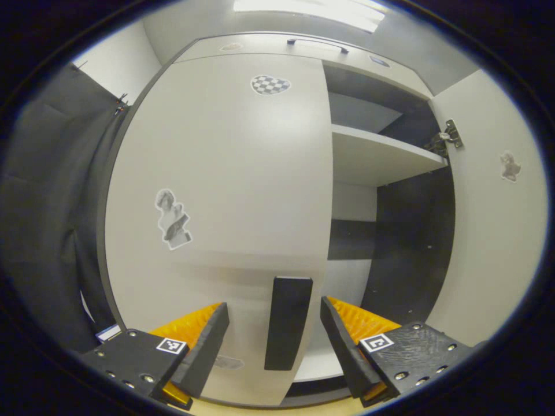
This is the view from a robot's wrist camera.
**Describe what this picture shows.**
A fisheye view shows a two-fingered gripper in front of a pale cabinet with stickers on it, its right side open to reveal shelves.

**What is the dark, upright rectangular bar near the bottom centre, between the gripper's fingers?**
It looks like a black handle on the cabinet's closed door.

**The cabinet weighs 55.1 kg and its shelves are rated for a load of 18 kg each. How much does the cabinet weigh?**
55.1 kg

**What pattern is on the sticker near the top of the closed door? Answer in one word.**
Checkered

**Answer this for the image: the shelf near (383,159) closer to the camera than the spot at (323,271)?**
No

